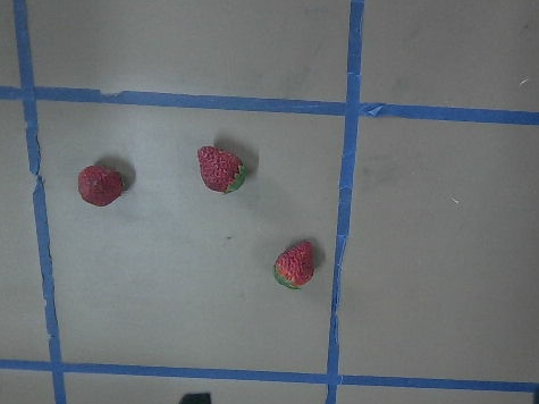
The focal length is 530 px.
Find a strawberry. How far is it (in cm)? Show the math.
Pixel: (294, 268)
Edge pixels: (276, 280), (312, 256)
Size in the image = sqrt((312 - 276)^2 + (280 - 256)^2) = 43 px
True size ≈ 3.4 cm
Depth = focal length * true size / size in the image = 530 * 3.4 / 43 = 41.9 cm
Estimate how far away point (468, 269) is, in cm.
43.8
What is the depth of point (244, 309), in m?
0.45
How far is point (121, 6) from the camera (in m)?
0.38
